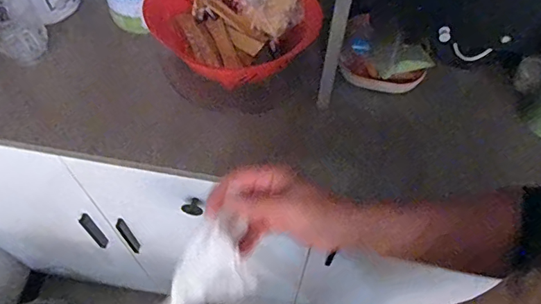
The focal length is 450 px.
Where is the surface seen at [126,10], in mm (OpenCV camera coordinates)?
(-232, -227, 746)

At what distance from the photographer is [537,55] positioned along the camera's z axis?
68.2 cm

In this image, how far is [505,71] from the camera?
725 millimetres

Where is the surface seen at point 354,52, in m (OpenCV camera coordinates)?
(0.136, -0.159, 0.731)

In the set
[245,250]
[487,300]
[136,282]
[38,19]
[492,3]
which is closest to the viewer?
[487,300]

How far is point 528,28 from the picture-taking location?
662 mm

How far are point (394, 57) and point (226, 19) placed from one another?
0.914ft

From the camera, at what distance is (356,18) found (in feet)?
2.342

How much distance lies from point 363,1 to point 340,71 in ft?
0.368

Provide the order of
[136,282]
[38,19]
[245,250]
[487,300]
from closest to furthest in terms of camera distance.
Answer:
[487,300], [245,250], [38,19], [136,282]

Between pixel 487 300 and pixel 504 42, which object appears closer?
pixel 487 300

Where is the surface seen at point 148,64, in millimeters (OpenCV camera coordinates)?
(-239, -172, 903)

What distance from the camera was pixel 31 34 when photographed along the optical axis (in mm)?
741

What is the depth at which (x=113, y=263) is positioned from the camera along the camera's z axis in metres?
1.220

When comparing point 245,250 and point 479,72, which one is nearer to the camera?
point 245,250

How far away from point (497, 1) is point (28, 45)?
73.0cm

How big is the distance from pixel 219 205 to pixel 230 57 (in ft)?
1.090

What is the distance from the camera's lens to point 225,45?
681 mm

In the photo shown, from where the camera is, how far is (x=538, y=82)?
70.8cm

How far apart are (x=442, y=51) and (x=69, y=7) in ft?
2.072

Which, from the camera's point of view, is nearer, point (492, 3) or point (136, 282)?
point (492, 3)

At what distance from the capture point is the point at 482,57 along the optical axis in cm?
72.7

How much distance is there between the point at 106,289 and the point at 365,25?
1.117 meters
